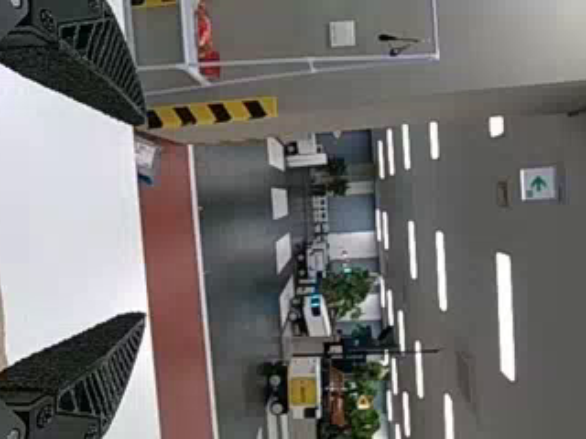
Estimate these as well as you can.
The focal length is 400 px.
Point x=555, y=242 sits 9.7 ft from the camera.
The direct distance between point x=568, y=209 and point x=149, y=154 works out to 9.2 ft.
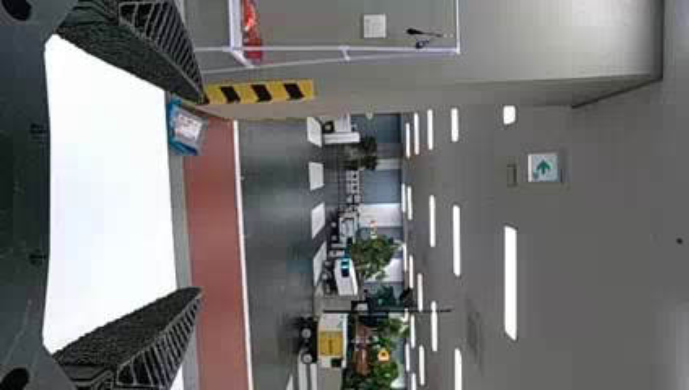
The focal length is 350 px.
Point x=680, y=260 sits 6.0 ft from the camera.
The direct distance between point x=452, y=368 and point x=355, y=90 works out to 21.6 ft.
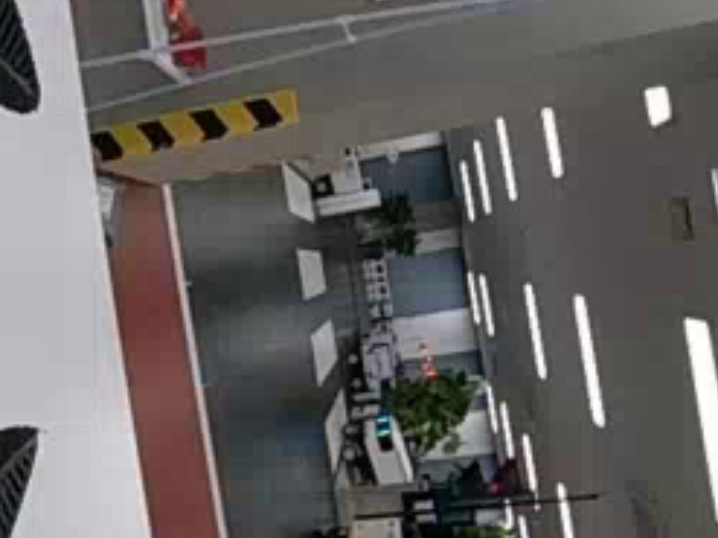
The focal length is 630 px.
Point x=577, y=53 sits 6.6 ft from the camera.
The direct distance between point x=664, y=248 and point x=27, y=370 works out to 14.7 ft.
